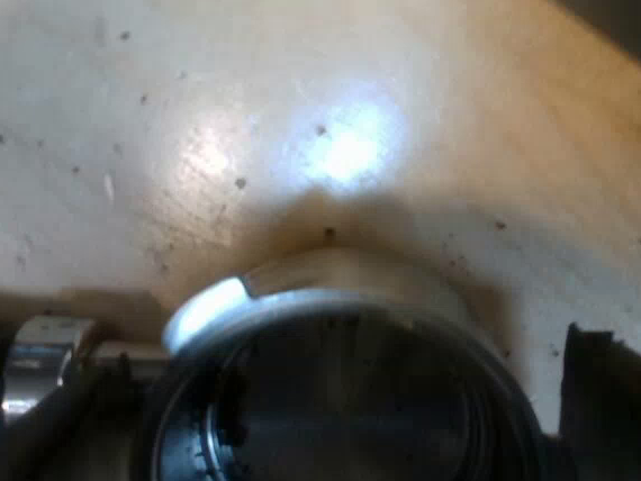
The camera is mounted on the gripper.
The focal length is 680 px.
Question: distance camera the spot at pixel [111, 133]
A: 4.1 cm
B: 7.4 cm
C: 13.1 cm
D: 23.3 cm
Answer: C

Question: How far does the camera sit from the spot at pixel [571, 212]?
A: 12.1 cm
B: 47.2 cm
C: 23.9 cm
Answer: A

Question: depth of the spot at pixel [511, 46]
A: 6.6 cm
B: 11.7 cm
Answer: B

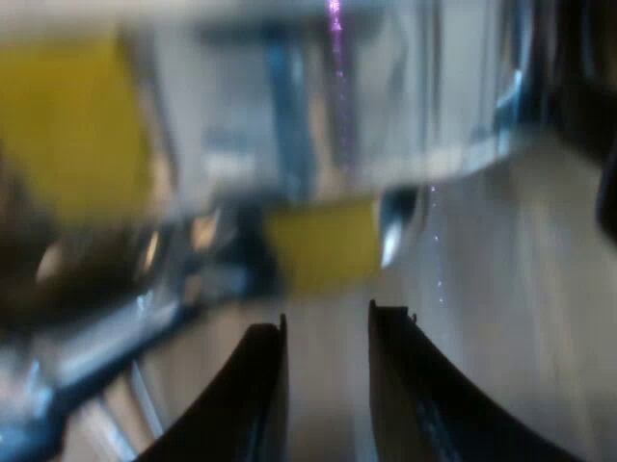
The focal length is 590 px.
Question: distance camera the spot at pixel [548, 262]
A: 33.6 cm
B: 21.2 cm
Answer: B

